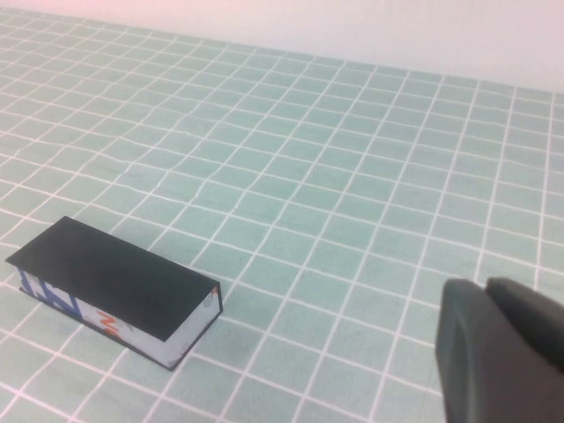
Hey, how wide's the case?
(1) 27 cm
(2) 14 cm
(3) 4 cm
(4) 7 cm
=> (4) 7 cm
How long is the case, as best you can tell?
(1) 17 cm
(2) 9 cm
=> (1) 17 cm
